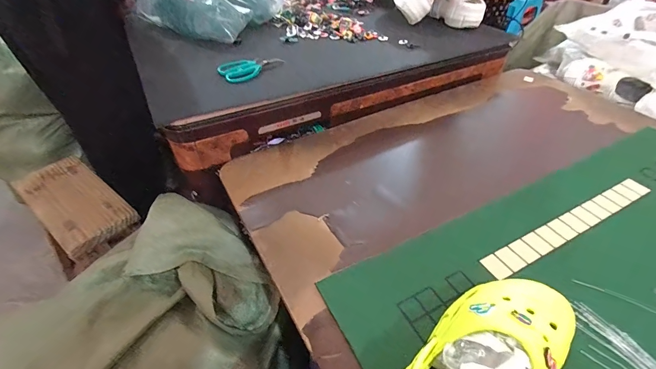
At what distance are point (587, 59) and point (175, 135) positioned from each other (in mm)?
1118

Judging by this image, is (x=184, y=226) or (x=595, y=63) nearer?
(x=184, y=226)

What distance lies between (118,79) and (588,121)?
4.897 ft

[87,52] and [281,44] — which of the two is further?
[87,52]

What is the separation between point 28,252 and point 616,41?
204.6 centimetres

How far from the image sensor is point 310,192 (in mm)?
606

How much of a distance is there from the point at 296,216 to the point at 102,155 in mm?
1249

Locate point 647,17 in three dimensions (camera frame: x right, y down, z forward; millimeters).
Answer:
(884, -461, 908)

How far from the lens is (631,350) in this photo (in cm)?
39.4

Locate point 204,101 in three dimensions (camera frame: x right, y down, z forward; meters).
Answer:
(-0.269, -0.180, 0.714)

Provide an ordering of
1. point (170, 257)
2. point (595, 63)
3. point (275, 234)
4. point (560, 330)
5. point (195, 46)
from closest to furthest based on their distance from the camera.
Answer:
point (560, 330) < point (275, 234) < point (170, 257) < point (195, 46) < point (595, 63)

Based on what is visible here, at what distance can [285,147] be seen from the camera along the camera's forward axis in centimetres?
72.8

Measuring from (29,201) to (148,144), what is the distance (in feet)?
2.31

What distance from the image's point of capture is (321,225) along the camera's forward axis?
1.778 ft

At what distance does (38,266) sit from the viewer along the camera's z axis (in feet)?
4.02

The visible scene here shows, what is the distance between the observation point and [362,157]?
68.5cm

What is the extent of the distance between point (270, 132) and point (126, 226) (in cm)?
43.4

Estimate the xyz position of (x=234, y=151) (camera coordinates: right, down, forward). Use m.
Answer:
(-0.193, -0.069, 0.675)

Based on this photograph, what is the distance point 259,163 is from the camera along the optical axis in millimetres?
672

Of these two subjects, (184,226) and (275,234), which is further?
(184,226)

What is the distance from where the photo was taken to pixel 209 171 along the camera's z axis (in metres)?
0.67

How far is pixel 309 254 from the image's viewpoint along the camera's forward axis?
1.657 feet

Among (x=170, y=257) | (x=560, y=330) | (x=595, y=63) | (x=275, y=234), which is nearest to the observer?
(x=560, y=330)
